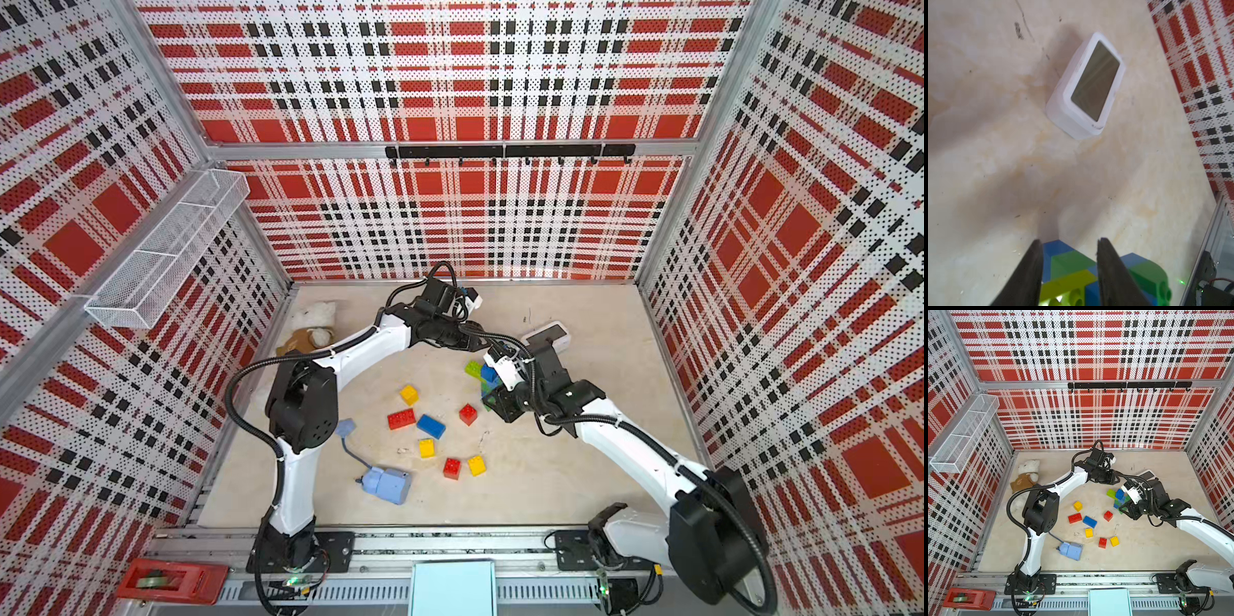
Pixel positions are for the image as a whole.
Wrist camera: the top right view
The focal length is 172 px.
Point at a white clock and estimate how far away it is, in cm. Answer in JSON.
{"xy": [1089, 82], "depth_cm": 22.4}
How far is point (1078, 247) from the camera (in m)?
0.24
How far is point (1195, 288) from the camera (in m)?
0.38
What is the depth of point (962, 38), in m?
0.19
